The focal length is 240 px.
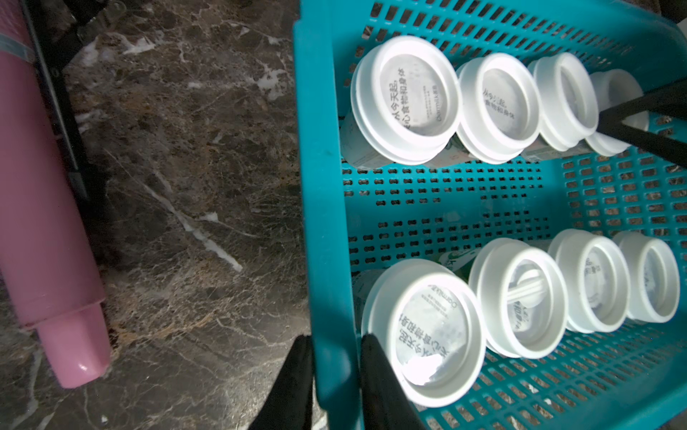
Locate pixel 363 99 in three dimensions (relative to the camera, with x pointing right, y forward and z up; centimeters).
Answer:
(1.4, 13.3, 5.7)

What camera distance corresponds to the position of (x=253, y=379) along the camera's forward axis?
0.560 ft

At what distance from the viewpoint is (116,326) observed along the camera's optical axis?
15.1cm

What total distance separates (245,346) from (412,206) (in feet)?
0.558

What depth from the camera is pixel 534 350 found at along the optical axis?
14.1 cm

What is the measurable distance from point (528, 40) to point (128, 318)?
13.24 inches

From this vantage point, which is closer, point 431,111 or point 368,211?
point 431,111

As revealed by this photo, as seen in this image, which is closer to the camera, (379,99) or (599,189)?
(379,99)

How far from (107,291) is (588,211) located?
1.444ft

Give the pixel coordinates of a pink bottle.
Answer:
(48, 223)

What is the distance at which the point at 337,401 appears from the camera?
7.9 cm

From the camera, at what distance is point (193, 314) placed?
164 millimetres

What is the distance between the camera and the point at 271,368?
0.175 m

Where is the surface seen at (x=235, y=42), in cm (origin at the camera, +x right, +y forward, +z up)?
(-8.1, 19.2, 12.4)

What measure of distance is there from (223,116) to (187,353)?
158 mm

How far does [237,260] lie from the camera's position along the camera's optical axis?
176 mm

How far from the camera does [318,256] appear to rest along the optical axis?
0.084 metres

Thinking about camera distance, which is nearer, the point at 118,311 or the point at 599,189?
the point at 118,311
